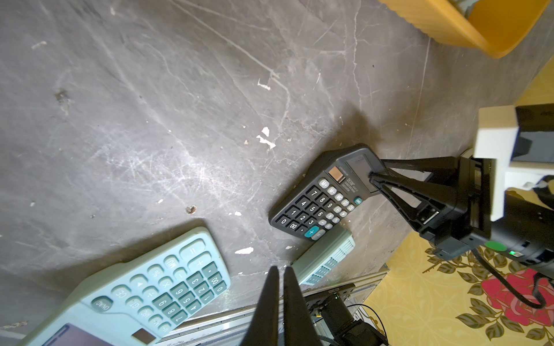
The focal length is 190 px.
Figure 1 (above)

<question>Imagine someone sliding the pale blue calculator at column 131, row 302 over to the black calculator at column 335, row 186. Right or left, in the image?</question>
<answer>Right.</answer>
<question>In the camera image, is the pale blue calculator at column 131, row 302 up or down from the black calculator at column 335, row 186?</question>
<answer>Down.</answer>
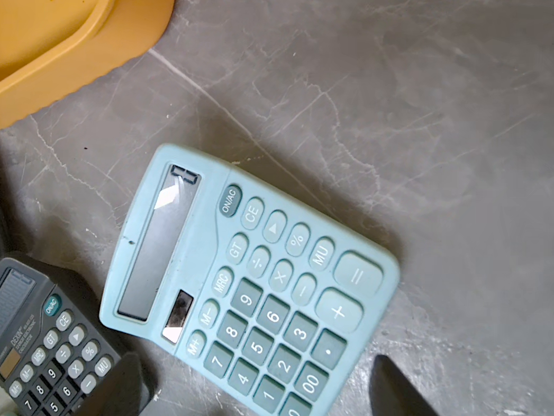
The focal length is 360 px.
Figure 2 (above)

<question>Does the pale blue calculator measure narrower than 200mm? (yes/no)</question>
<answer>Yes.</answer>
